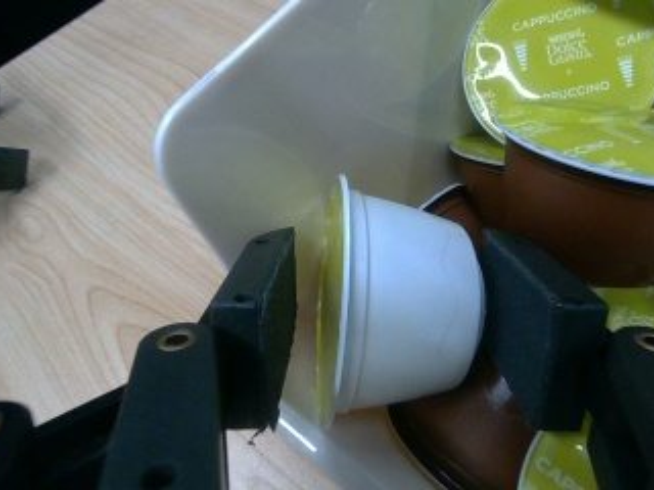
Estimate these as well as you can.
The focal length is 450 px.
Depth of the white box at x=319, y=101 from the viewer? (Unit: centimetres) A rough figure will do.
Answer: That's 10 cm.
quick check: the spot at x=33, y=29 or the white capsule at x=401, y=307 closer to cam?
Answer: The nearer one is the white capsule at x=401, y=307.
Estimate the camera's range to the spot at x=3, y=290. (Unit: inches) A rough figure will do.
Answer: The spot at x=3, y=290 sits about 9 in away.
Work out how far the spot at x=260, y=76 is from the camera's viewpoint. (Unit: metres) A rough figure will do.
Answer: The depth is 0.09 m.
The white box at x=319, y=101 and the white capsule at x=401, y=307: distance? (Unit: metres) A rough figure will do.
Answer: Straight line: 0.05 m.
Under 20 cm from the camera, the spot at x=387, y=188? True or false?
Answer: true
